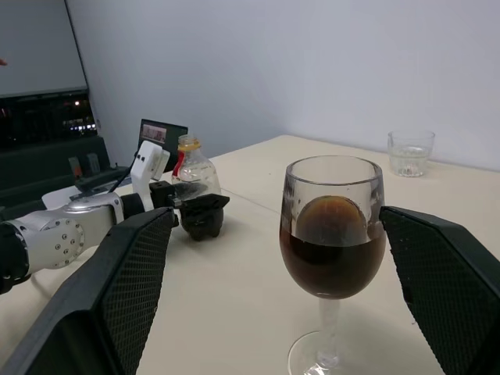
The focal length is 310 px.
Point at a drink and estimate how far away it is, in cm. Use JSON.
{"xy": [332, 258], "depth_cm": 17.7}
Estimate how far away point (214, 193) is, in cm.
44.3
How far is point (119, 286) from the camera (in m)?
0.062
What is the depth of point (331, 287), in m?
0.187
